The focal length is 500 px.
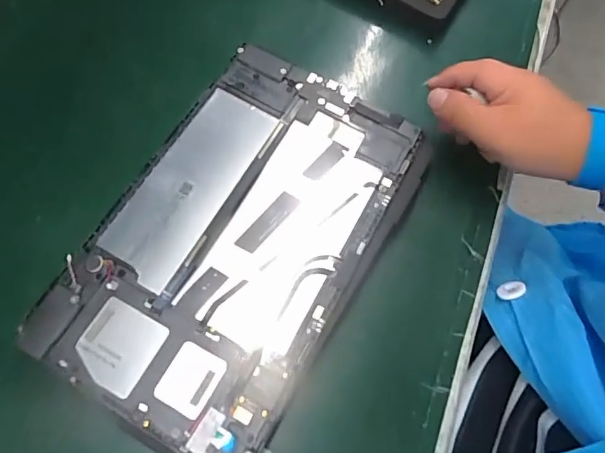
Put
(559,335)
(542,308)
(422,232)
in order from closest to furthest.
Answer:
1. (559,335)
2. (542,308)
3. (422,232)

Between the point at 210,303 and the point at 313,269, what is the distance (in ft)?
0.21

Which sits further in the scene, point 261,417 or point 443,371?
point 443,371

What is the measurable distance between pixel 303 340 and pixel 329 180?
0.333 feet

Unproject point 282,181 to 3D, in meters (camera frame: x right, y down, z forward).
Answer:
(-0.012, -0.030, 0.328)

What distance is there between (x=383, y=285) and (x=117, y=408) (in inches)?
6.69

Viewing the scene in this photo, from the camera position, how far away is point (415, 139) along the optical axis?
0.34m

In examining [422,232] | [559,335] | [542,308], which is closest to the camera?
[559,335]

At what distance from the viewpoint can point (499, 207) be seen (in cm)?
35.2

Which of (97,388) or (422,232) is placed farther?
(422,232)

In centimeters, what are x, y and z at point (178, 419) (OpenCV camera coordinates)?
(-6.5, 10.1, 28.7)

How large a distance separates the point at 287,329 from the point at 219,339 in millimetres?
39

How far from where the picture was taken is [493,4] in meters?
0.40

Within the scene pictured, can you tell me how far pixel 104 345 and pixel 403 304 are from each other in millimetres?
181

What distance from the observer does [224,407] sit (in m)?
0.29

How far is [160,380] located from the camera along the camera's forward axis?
11.58 inches

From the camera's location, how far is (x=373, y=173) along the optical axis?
33.0cm

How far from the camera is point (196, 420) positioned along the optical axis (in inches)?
11.27

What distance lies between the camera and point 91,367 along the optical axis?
0.30 m

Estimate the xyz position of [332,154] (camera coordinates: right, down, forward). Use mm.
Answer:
(21, -49, 335)

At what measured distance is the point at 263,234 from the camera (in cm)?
32.0

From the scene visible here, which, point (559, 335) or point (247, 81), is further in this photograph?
point (247, 81)

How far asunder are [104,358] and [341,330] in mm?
137
